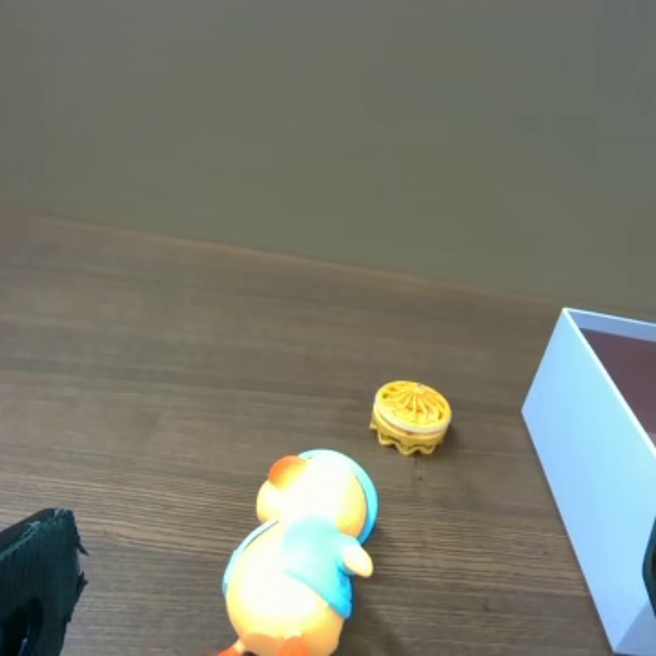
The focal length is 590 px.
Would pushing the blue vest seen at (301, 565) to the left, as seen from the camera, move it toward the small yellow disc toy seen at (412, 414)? no
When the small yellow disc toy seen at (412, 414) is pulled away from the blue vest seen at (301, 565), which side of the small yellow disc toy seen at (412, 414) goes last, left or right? left
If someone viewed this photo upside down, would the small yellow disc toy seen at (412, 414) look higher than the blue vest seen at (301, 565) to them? no
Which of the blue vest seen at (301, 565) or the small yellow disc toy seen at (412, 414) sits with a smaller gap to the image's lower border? the blue vest
